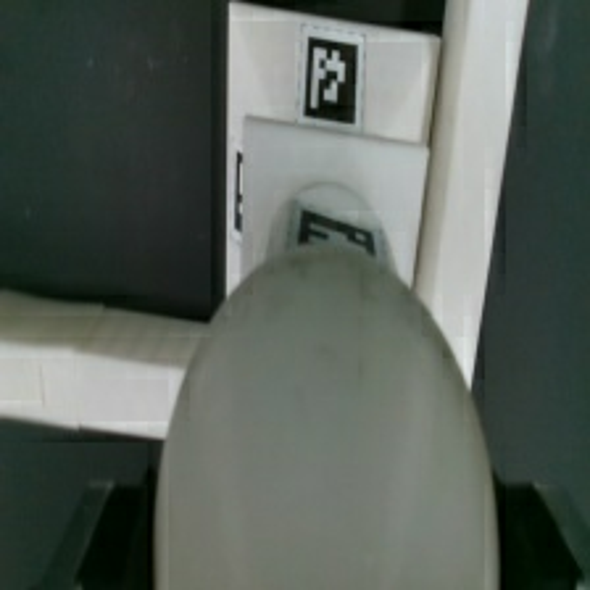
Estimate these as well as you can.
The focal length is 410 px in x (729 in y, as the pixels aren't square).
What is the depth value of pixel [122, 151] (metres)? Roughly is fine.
0.20 metres.
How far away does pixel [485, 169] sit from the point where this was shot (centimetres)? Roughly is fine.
16 centimetres.
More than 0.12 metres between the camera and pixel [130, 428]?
Yes.
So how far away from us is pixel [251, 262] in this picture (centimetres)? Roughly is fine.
14 centimetres.
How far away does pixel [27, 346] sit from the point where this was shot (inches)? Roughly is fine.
7 inches.
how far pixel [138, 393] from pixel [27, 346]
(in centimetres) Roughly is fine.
5 centimetres.
